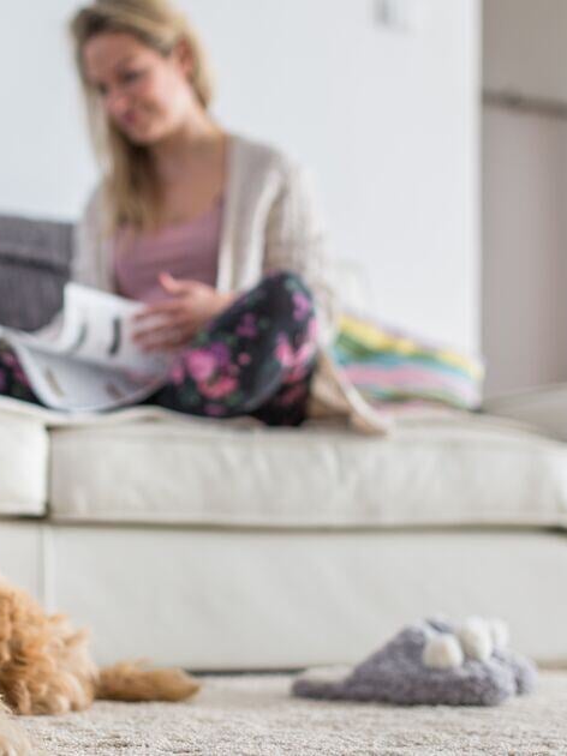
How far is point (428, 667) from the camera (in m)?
1.786
